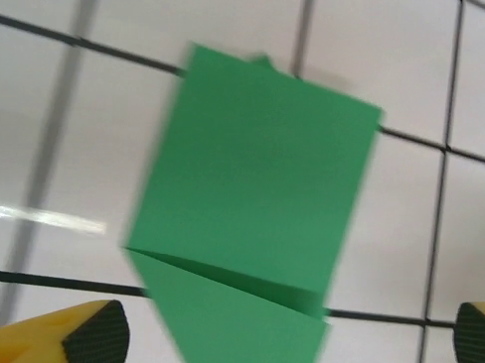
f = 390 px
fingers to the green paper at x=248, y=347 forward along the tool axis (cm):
4.9
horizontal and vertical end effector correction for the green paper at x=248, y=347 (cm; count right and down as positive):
(-1.7, +6.8)
